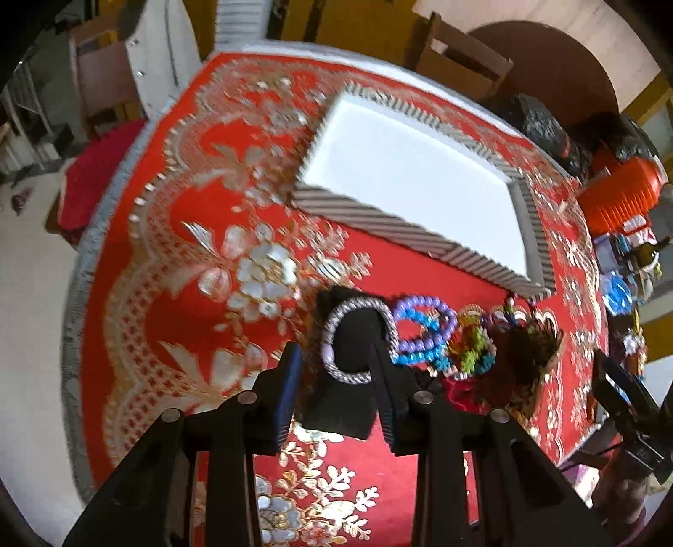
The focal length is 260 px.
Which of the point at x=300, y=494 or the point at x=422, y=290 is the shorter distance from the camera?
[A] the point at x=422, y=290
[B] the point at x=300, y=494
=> [B] the point at x=300, y=494
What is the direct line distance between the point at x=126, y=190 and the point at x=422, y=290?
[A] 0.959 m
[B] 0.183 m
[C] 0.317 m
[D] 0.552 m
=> [C] 0.317 m
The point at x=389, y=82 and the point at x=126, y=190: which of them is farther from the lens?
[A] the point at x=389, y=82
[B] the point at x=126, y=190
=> [A] the point at x=389, y=82
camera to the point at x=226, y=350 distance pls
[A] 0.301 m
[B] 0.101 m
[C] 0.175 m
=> [C] 0.175 m
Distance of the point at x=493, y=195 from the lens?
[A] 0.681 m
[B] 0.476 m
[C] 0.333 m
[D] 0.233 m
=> [C] 0.333 m
